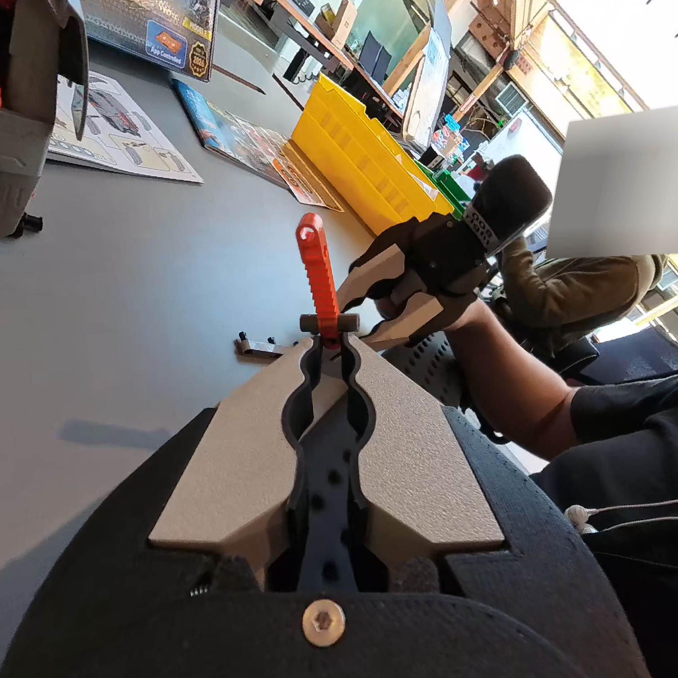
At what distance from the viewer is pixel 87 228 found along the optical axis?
0.223 meters

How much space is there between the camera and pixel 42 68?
132 millimetres

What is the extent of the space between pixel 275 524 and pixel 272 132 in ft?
2.127

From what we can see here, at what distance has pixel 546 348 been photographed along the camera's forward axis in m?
1.157

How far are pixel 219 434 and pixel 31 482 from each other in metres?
0.097

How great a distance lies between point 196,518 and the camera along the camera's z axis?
2.56 inches

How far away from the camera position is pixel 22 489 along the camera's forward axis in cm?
12.3

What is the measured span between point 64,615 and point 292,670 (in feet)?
0.120

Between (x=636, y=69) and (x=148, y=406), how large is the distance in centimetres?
714.9

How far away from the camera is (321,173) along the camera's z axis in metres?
0.657

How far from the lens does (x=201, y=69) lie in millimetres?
448

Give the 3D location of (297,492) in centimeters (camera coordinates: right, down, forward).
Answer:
(-0.8, 3.2, 7.0)

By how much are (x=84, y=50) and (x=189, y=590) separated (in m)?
0.168

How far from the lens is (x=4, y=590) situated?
10.4cm

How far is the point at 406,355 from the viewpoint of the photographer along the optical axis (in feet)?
1.196

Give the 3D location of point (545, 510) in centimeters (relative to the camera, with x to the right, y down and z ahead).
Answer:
(4.0, 3.3, 6.7)

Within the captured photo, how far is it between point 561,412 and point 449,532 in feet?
1.365

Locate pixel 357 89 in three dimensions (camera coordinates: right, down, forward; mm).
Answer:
(196, -2763, 4375)
